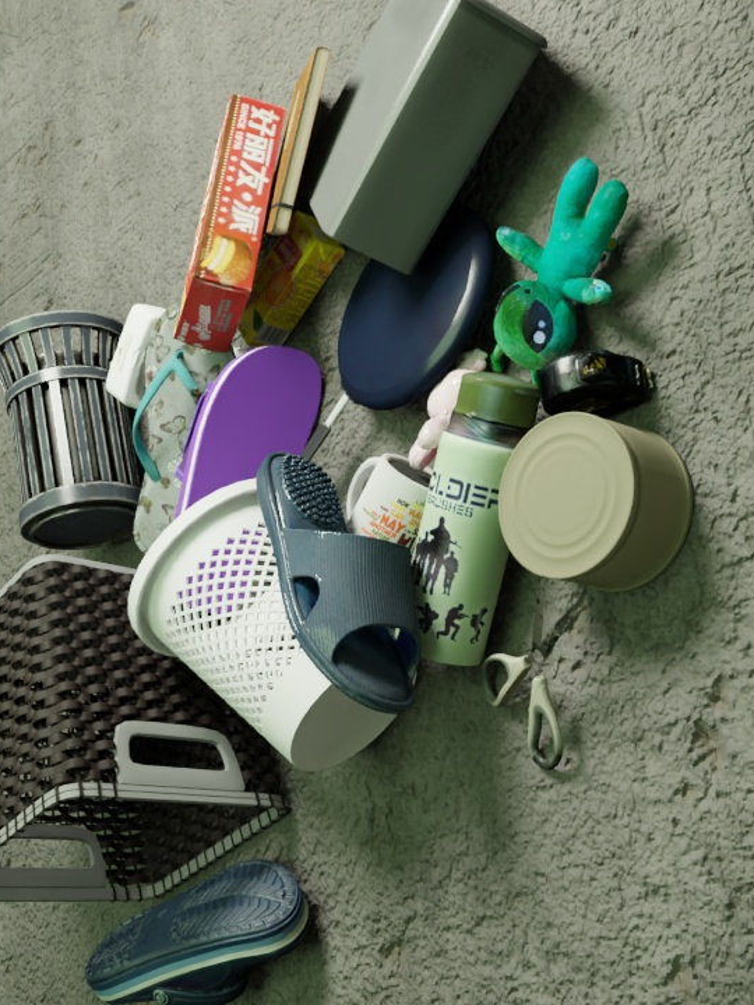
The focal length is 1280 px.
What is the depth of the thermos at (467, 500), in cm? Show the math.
Edge pixels: (505, 374), (436, 663)
True size parallel to the image plane ≈ 23.9 cm
Size in pixels = √((505 − 436)² + (663 − 374)²) = 297 px
Depth = focal length × true size / size in pixels = 1280 × 23.9 / 297 = 103.0 cm
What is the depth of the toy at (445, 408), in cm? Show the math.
Edge pixels: (477, 349), (410, 465)
True size parallel to the image plane ≈ 11.3 cm
Size in pixels = √((477 − 410)² + (465 − 349)²) = 134 px
Depth = focal length × true size / size in pixels = 1280 × 11.3 / 134 = 107.9 cm
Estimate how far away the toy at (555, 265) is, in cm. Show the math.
Edge pixels: (575, 162), (539, 371)
True size parallel to the image plane ≈ 16.9 cm
Size in pixels = √((575 − 539)² + (371 − 162)²) = 212 px
Depth = focal length × true size / size in pixels = 1280 × 16.9 / 212 = 102.0 cm
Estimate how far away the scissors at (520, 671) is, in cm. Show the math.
Edge pixels: (537, 600), (572, 767)
True size parallel to the image plane ≈ 13.0 cm
Size in pixels = √((572 − 537)² + (767 − 600)²) = 171 px
Depth = focal length × true size / size in pixels = 1280 × 13.0 / 171 = 97.3 cm
